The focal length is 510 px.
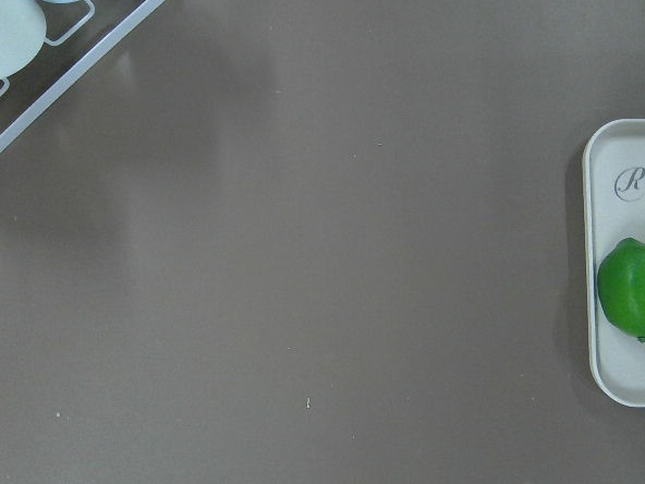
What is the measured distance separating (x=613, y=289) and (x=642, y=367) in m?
0.08

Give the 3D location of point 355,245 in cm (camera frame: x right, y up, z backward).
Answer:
(2.6, -0.3, -39.0)

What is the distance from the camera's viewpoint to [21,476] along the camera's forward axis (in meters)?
0.37

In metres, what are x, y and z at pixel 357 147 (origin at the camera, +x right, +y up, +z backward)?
(0.028, 0.074, -0.396)

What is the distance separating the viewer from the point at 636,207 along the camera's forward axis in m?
0.39

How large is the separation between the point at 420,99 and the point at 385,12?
75mm

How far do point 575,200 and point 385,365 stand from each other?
19.8cm

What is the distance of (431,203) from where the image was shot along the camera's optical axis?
0.39m

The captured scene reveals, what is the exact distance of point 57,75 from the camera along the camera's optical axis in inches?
15.55

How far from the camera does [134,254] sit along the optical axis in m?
0.39

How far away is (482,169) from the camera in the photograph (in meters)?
0.40

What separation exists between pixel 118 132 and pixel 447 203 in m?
0.26

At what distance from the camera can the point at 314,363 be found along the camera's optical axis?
1.256ft

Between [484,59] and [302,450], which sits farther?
[484,59]

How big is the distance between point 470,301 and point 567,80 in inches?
7.61

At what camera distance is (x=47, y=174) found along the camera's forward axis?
39.1 centimetres

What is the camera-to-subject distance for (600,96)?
0.40 metres

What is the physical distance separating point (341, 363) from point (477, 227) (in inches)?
5.87

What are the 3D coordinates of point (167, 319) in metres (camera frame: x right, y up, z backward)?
(-0.117, -0.059, -0.384)
